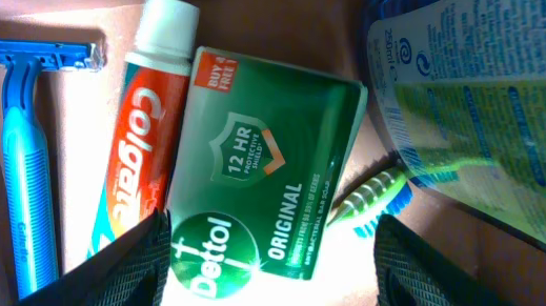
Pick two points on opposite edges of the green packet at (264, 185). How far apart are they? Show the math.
Physical span ≈ 4.7 cm
Opposite edges: (175, 165), (332, 200)
Span in pixels = √((332 − 175)² + (200 − 165)²) = 161 px
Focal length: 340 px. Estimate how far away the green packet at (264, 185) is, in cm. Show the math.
Depth = focal length × physical span / span in pixels = 340 × 4.7 / 161 = 9.9 cm
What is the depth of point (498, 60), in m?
0.060
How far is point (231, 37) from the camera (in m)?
0.126
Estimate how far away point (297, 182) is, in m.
0.098
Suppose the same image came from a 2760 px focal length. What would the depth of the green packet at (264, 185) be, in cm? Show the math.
Depth = focal length × physical span / span in pixels = 2760 × 4.7 / 161 = 80.6 cm
